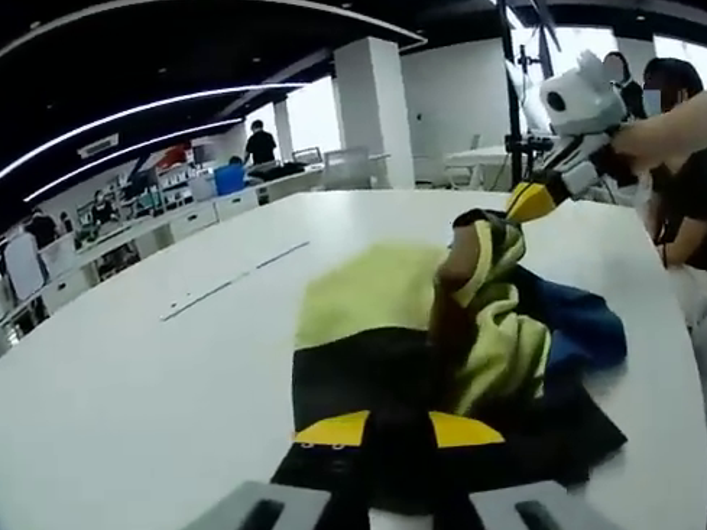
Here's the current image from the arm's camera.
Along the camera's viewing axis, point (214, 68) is 367.2 centimeters out.
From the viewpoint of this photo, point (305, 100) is 539.0 centimeters away.
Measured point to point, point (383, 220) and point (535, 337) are 46.6 centimeters apart.
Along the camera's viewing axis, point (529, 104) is 70.9 centimeters out.
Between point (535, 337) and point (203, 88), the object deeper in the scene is point (203, 88).
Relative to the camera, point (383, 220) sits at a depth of 60.2 centimeters.
